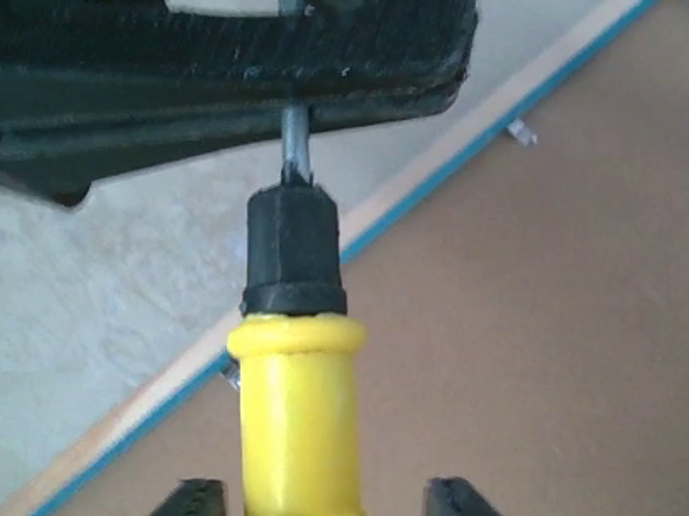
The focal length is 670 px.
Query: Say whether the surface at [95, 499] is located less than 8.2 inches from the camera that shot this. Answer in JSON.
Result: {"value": false}
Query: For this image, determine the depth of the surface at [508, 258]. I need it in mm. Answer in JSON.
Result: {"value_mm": 294}
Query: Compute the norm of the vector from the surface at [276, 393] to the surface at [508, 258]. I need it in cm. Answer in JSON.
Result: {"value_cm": 23}
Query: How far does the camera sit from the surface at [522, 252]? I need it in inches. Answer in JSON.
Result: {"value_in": 12}
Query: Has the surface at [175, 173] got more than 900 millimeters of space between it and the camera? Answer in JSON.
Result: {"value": false}
